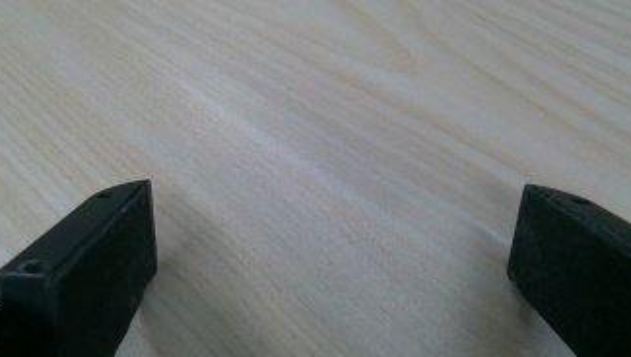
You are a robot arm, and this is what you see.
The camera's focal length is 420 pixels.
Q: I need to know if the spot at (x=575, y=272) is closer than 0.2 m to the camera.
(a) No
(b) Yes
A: (b)
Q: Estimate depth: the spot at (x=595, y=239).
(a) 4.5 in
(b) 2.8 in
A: (b)
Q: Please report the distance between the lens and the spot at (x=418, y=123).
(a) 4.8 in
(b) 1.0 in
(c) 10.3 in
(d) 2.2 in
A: (a)
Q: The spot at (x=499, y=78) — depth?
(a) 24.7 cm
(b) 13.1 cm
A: (b)
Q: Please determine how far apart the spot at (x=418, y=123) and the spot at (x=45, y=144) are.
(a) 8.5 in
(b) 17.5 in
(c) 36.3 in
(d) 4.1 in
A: (d)
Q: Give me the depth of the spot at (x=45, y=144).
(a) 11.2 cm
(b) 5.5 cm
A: (a)
